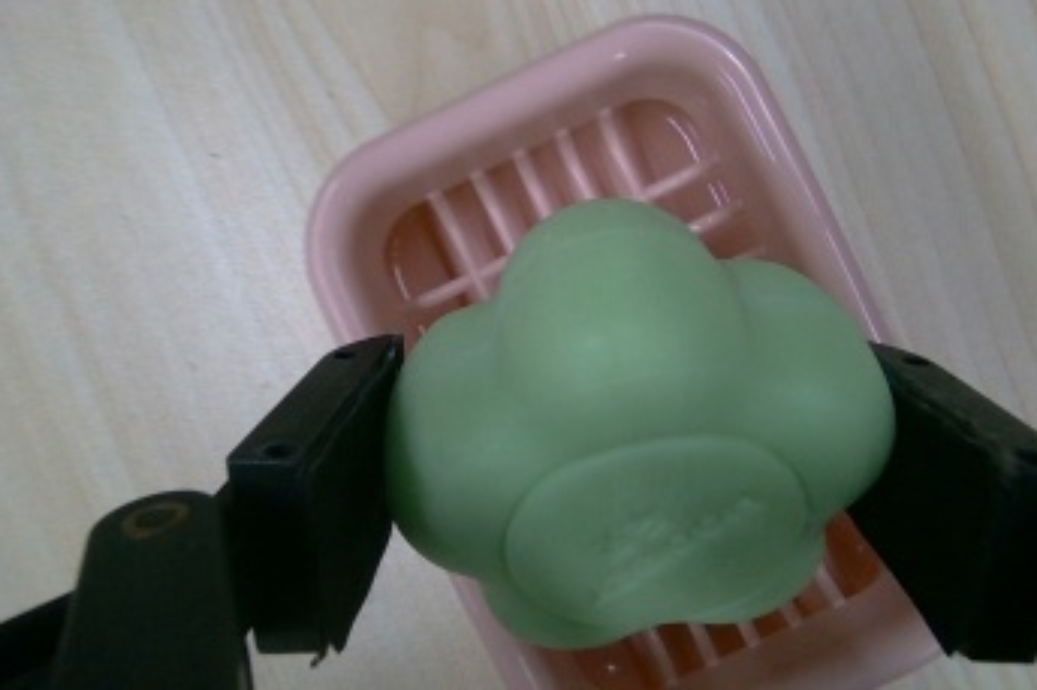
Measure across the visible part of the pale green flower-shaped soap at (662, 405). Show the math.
True span ~ 5.3 cm
Edge pixels: (489, 603), (784, 268)
Span in the image = sqrt((784 - 489)**2 + (603 - 268)**2) = 446 px
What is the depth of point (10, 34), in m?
0.144
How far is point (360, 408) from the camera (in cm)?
7.5
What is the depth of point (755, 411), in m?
0.066
